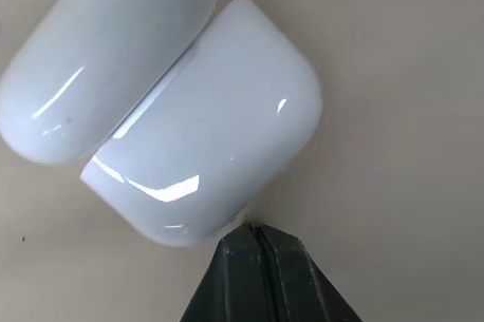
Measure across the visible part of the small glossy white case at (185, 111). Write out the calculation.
Real span ≈ 4.7 cm
Edge pixels: (53, 8), (270, 178)
Span in pixels = √((270 − 53)² + (178 − 8)²) = 276 px
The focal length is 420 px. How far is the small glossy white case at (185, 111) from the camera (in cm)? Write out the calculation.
Depth = focal length × real span ÷ span in pixels = 420 × 4.7 ÷ 276 = 7.2 cm
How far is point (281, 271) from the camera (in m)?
0.073
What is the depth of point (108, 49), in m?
0.064
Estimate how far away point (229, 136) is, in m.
0.074
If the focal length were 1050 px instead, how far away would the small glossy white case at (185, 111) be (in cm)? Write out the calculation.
Depth = focal length × real span ÷ span in pixels = 1050 × 4.7 ÷ 276 = 17.9 cm
